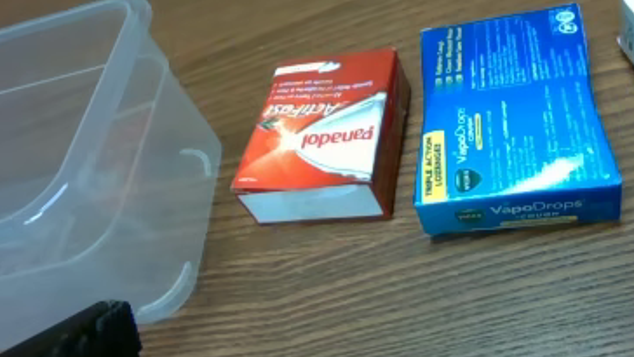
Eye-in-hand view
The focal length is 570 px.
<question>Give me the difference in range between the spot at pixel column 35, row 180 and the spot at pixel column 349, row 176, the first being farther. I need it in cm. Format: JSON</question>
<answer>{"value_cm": 14.1}</answer>
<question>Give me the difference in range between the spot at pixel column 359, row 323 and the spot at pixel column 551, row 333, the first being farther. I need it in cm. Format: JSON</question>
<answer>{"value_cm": 3.4}</answer>
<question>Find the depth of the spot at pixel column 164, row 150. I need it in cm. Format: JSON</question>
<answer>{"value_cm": 28.6}</answer>
